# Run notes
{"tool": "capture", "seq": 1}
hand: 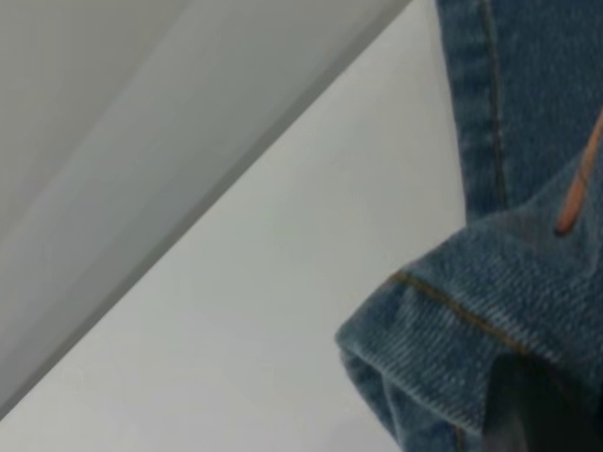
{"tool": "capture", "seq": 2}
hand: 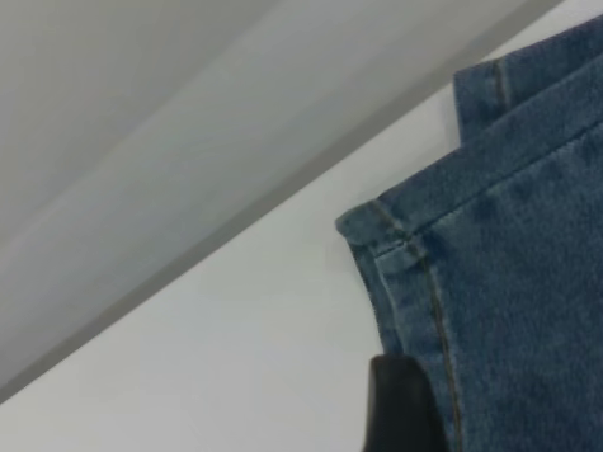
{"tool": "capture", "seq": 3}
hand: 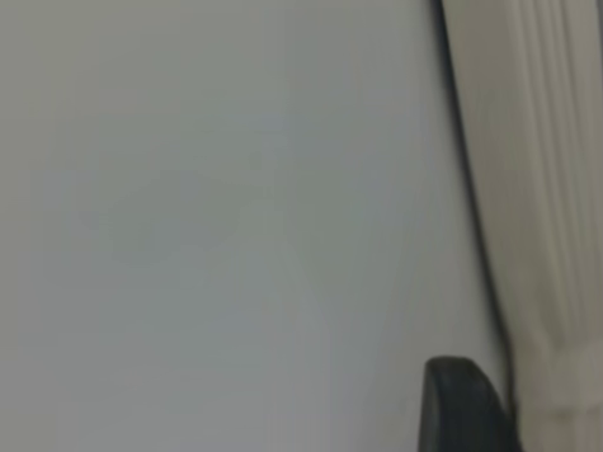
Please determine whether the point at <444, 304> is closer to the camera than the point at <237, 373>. Nope.
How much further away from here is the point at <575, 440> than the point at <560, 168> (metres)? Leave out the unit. 0.117
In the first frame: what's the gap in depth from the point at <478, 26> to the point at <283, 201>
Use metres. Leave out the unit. 0.056
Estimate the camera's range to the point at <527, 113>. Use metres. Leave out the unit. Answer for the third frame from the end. 0.240
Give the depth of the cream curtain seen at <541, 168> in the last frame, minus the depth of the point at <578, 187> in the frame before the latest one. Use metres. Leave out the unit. 0.481
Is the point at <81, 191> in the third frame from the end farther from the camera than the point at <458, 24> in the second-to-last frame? Yep.
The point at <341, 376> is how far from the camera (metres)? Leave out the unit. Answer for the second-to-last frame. 0.274
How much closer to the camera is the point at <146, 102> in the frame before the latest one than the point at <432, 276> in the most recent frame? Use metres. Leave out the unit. 0.439
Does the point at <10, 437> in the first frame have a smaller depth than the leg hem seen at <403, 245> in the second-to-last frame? Nope.
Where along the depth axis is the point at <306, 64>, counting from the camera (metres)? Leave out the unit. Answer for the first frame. 0.319
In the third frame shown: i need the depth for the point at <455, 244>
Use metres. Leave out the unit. 0.767
